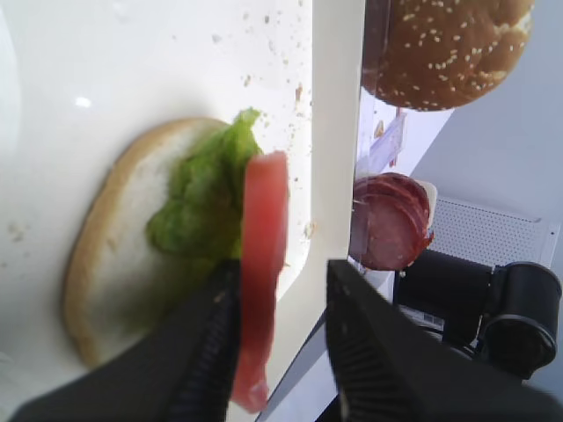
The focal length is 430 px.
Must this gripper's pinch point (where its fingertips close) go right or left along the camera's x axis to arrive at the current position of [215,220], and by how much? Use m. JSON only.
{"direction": "left", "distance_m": 0.023}

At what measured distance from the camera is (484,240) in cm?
170.3

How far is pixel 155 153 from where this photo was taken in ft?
0.40

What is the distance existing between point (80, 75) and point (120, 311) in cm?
6.5

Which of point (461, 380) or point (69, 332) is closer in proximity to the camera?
point (461, 380)

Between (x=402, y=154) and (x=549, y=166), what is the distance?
1.40m

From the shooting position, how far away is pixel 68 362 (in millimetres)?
126

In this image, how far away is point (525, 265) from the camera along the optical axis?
1.497 feet

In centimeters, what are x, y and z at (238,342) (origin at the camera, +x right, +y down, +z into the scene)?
(-1.1, 3.9, 11.2)

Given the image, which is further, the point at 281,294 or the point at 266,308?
the point at 281,294

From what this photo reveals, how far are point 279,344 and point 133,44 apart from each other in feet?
0.58

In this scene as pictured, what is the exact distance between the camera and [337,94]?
0.23m

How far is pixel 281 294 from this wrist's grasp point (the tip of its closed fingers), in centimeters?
14.3

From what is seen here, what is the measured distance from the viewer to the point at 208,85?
153 mm

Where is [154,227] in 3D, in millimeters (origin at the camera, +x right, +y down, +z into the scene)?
(-37, 11, 126)

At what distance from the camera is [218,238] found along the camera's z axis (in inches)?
5.58

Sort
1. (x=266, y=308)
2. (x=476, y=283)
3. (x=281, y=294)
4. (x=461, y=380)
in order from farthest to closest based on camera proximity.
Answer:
(x=476, y=283)
(x=281, y=294)
(x=266, y=308)
(x=461, y=380)

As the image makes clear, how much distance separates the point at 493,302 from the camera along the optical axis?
42.5 cm

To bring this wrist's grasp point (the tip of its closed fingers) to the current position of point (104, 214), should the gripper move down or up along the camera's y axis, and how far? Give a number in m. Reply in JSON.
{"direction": "up", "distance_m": 0.021}

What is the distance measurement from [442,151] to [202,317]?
71.39 inches

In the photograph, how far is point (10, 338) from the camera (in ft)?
0.36

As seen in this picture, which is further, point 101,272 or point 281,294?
point 281,294

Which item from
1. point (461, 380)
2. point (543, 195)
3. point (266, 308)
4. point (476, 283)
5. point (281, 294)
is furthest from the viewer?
point (543, 195)

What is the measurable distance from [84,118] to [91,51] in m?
0.02

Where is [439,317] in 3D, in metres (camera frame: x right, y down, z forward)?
(0.164, 0.134, 0.454)

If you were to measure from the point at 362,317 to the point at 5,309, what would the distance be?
86mm

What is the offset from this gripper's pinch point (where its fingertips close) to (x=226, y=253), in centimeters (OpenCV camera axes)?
(-2.0, -0.6, 2.5)
